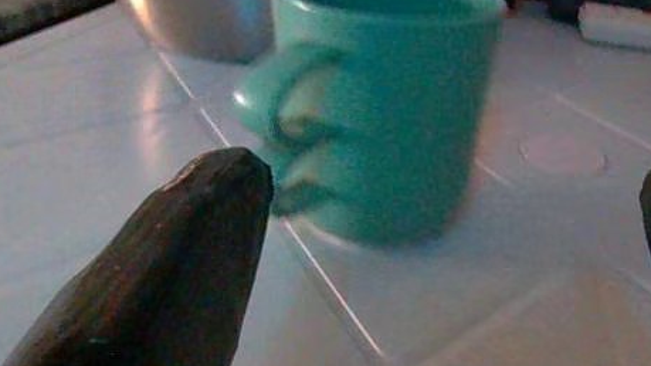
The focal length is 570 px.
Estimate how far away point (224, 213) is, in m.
0.079
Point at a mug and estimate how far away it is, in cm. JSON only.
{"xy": [389, 97], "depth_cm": 17.3}
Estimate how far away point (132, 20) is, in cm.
39.3
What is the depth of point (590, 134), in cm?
32.8
